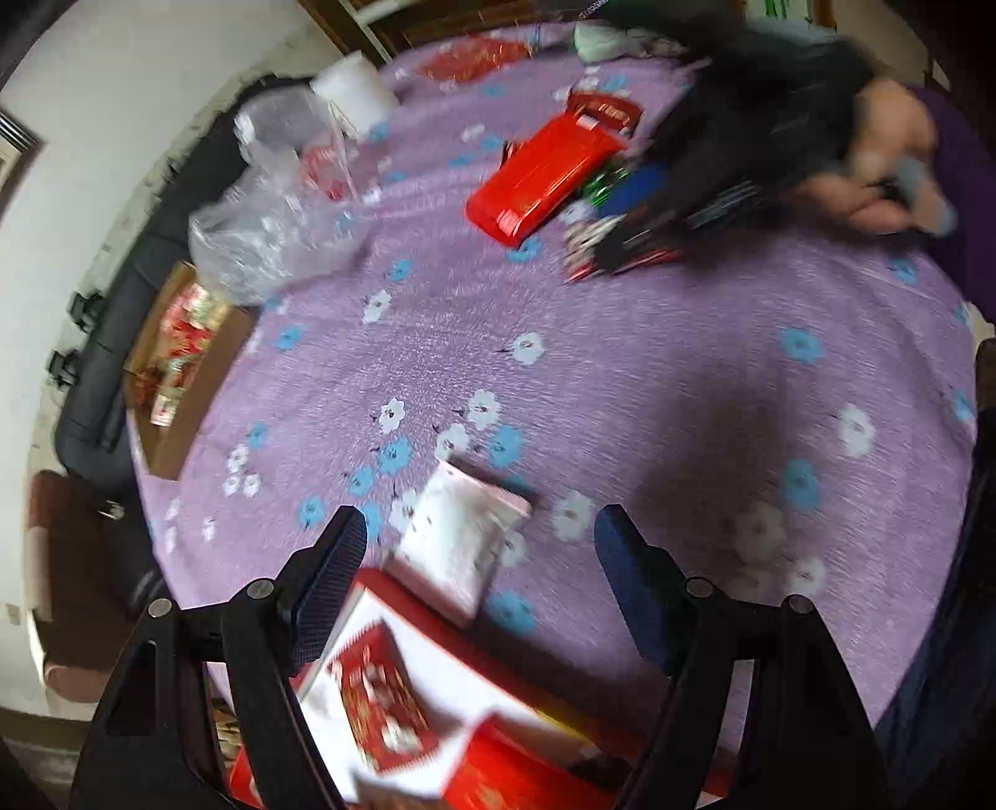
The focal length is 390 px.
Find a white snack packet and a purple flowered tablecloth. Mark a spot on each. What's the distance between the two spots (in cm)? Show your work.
White snack packet: at (457, 542), depth ≈ 16.3 cm
Purple flowered tablecloth: at (654, 348), depth ≈ 17.2 cm
Gap across the image ≈ 12.9 cm
Depth gap = 17.2 - 16.3 = 0.9 cm
Total distance = √(gap across the image² + depth gap²) = √(12.9² + 0.9²) = 12.9 cm
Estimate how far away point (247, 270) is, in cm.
24.2
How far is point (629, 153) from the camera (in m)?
0.182
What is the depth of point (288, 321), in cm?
29.7
